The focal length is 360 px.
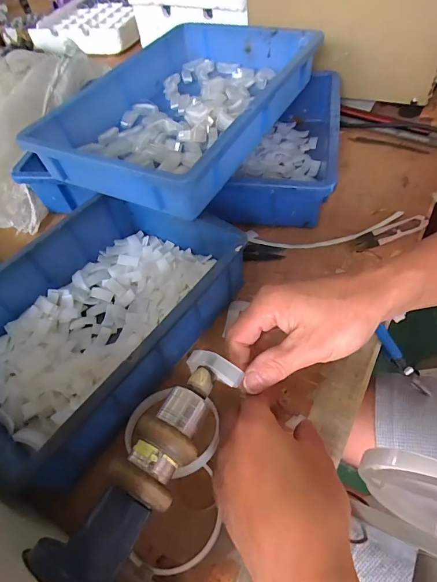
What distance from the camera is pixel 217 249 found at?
404 mm

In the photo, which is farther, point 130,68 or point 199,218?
point 130,68

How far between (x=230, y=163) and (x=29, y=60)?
45.5cm

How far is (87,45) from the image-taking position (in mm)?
977

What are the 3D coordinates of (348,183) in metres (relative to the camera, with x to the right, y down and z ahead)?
(0.188, -0.155, 0.518)

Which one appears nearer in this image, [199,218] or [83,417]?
[83,417]

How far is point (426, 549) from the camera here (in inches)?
7.76

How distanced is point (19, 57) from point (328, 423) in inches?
27.95

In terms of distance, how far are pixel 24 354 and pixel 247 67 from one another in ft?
1.768

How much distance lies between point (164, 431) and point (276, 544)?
81 millimetres

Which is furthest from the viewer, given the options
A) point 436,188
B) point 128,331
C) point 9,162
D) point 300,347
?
point 9,162

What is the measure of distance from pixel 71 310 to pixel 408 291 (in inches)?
13.51

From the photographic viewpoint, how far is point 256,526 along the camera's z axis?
0.189 metres

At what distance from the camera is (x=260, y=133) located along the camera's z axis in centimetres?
43.5

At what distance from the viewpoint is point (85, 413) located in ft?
0.881

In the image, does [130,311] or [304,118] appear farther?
[304,118]

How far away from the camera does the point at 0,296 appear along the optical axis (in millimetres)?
386

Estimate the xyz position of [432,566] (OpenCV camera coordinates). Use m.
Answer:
(0.115, 0.147, 0.193)

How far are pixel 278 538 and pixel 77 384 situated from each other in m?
0.226

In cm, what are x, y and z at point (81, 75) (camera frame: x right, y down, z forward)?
(-23.9, -37.6, 62.6)

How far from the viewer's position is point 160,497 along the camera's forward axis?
0.644 feet

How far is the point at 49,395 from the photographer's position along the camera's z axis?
329mm

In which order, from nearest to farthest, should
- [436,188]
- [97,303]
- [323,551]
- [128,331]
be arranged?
[323,551] → [128,331] → [97,303] → [436,188]
